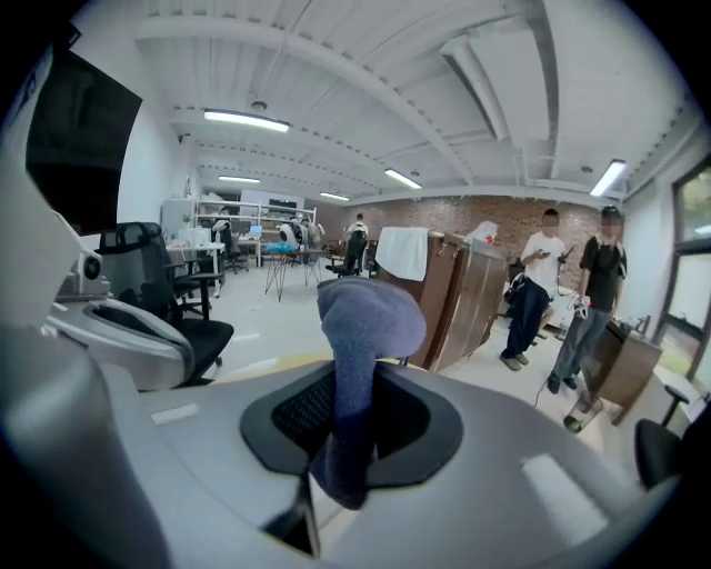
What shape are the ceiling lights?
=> The ceiling lights are long, thin bars.
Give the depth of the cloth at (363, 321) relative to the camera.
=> The cloth at (363, 321) sits about 0.10 meters away.
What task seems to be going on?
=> Picking up a cloth
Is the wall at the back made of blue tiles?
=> No, it's brown brick.
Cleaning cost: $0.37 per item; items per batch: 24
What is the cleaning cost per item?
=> The cleaning cost is $0.37 per item.
